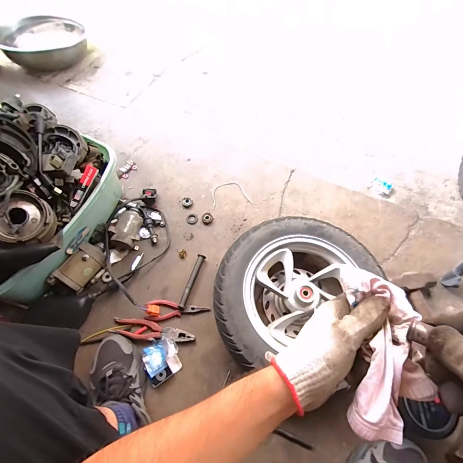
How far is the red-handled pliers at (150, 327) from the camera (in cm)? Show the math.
Opposite edges: (116, 330), (194, 335)
True size parallel to the image plane ≈ 18.3 cm
Size in pixels = √((194 − 116)² + (335 − 330)²) = 78 px
Focal length ≈ 280 px
Depth = focal length × true size ÷ size in pixels = 280 × 18.3 ÷ 78 = 65.7 cm
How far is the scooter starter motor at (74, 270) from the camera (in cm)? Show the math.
Opposite edges: (98, 247), (64, 284)
True size parallel to the image plane ≈ 12.4 cm
Size in pixels = √((98 − 64)² + (284 − 247)²) = 50 px
Depth = focal length × true size ÷ size in pixels = 280 × 12.4 ÷ 50 = 69.4 cm
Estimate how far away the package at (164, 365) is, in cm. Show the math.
Opposite edges: (153, 342), (169, 378)
True size parallel to the image plane ≈ 8.8 cm
Size in pixels = √((169 − 153)² + (378 − 342)²) = 39 px
Depth = focal length × true size ÷ size in pixels = 280 × 8.8 ÷ 39 = 63.2 cm
